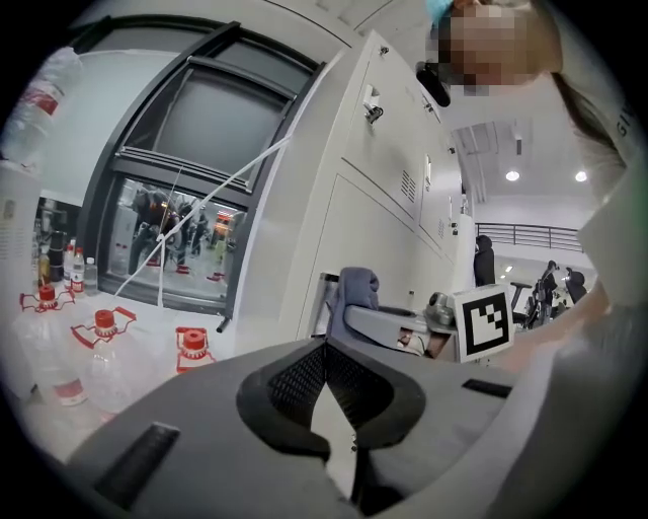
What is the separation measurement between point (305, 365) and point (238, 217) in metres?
0.884

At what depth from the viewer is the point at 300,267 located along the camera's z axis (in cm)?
19.6

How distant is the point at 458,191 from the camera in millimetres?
707

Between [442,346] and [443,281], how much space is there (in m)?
0.633

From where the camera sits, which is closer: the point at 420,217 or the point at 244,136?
the point at 420,217

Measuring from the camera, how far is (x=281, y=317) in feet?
0.620

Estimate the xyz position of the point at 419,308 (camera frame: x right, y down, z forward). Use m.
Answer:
(0.313, 0.162, 0.446)

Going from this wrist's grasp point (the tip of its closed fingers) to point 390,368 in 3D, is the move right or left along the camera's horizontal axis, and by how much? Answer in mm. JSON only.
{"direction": "right", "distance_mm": 23}

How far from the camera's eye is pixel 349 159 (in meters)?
0.224

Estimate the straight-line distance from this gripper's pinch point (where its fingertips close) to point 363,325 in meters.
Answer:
0.082

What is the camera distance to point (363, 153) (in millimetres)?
240

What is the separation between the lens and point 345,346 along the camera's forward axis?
0.096m

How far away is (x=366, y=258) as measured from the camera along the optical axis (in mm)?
265

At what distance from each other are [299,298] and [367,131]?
32.6 centimetres

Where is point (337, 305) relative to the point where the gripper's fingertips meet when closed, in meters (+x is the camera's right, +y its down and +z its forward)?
(0.009, 0.008, 0.089)

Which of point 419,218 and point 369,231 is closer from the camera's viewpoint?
point 369,231

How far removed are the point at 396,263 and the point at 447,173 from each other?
628 millimetres

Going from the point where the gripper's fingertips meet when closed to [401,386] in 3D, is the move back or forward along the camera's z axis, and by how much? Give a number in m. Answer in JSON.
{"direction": "back", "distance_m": 0.064}

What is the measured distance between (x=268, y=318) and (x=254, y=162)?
0.565 metres

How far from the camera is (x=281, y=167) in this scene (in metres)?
0.460

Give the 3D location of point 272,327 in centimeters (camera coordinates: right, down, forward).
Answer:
(-7.5, 9.9, 20.4)

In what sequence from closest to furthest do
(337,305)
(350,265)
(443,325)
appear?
(443,325)
(337,305)
(350,265)

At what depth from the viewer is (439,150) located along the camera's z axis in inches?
19.63

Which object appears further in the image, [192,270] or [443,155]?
[192,270]

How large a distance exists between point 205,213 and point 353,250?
0.836 meters

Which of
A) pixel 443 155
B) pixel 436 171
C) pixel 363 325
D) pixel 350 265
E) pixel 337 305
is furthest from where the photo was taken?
pixel 443 155

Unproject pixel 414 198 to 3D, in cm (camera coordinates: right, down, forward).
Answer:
(23.7, -16.2, 35.4)
